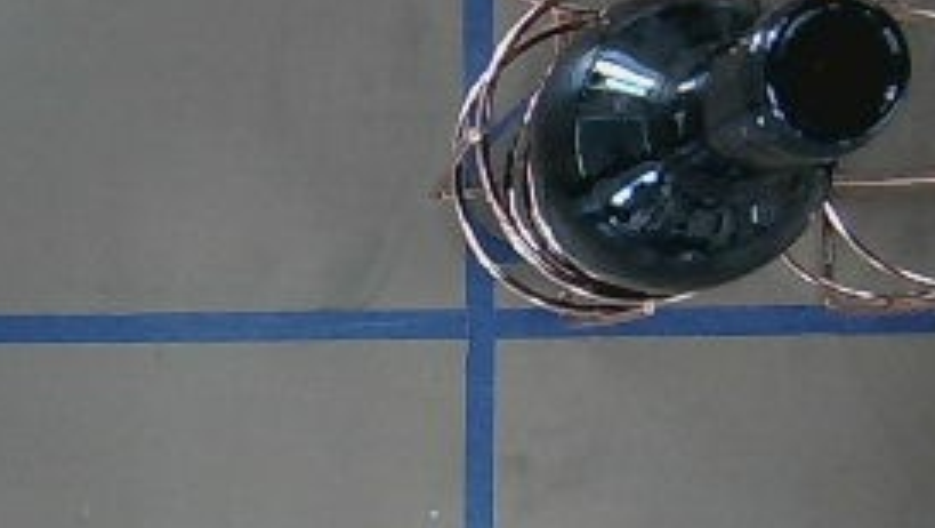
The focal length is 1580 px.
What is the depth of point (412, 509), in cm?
53.7
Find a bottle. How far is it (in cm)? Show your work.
Position in the image: (690, 132)
Edge pixels: (589, 30), (820, 207)
Span in the image = sqrt((820 - 589)^2 + (207 - 30)^2) = 291 px
Actual span: about 6.7 cm
Distance = focal length * actual span / span in the image = 1580 * 6.7 / 291 = 36.4 cm
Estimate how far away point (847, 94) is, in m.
0.275
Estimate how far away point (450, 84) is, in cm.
52.6
